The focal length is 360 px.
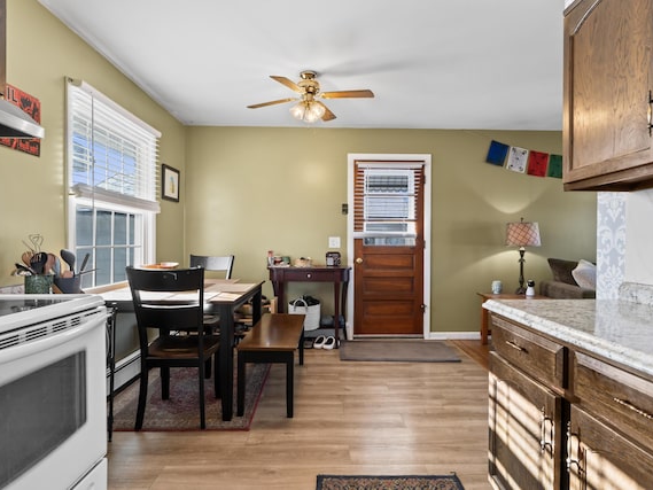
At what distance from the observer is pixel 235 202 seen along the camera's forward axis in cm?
430

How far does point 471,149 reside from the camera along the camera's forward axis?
428 centimetres

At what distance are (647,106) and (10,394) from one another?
184 cm

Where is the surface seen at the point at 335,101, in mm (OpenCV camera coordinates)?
(92, -1388, 3520)

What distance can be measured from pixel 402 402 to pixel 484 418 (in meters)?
0.54

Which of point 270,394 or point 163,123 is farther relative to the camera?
point 163,123

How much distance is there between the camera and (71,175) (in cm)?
234

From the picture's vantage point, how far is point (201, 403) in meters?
2.21

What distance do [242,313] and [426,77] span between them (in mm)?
2920

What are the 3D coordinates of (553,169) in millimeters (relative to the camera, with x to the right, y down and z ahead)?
(2705, -901, 4263)

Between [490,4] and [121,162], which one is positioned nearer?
[490,4]

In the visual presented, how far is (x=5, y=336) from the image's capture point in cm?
77

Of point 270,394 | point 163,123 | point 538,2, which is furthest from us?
point 163,123

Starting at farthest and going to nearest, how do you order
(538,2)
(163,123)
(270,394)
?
(163,123) → (270,394) → (538,2)

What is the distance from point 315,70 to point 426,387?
8.65ft

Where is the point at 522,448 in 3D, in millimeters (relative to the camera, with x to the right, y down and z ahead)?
(700, 723, 1279)

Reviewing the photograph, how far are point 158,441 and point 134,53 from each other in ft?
8.57

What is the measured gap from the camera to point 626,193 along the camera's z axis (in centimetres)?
156

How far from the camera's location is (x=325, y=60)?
272 centimetres

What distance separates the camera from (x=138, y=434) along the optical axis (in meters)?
2.17

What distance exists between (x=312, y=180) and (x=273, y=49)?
1835 mm

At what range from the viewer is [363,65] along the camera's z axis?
2.80 metres

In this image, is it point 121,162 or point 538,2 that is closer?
point 538,2
